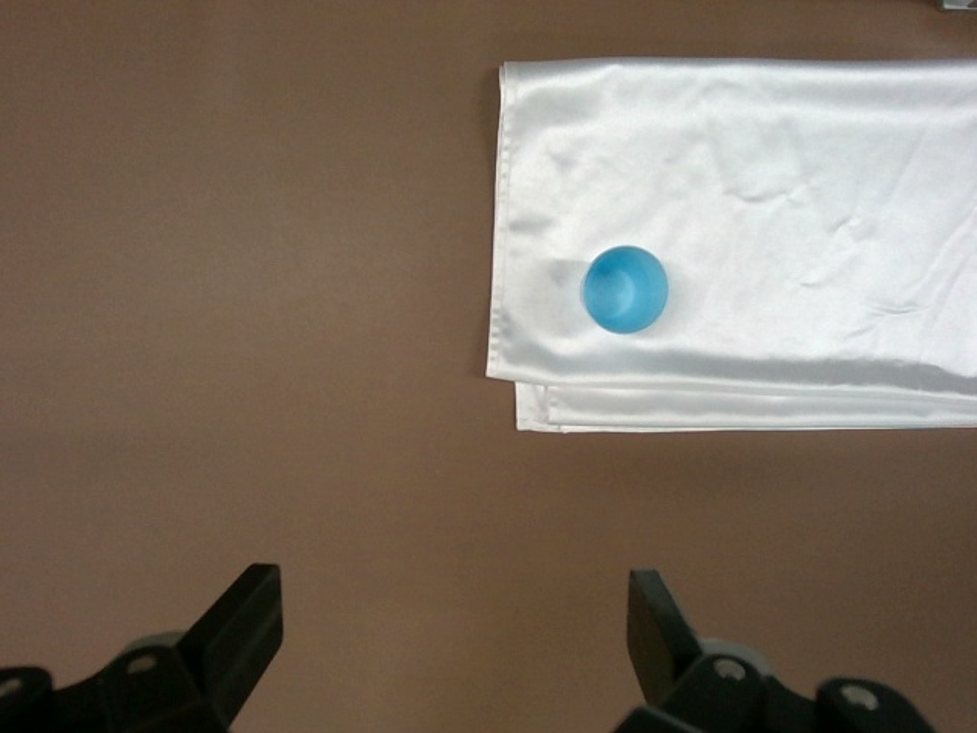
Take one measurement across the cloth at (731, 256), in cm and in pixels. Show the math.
Real span ≈ 35.8 cm
Edge pixels: (731, 61), (731, 429)
Apparent span = 429 − 61 = 368 px
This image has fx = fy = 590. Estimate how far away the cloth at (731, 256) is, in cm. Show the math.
Depth = focal length × real span ÷ apparent span = 590 × 35.8 ÷ 368 = 57.4 cm
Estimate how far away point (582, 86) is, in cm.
56.1
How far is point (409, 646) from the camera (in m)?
0.631
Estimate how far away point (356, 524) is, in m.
0.618
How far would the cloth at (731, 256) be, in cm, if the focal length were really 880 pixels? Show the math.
Depth = focal length × real span ÷ apparent span = 880 × 35.8 ÷ 368 = 85.6 cm
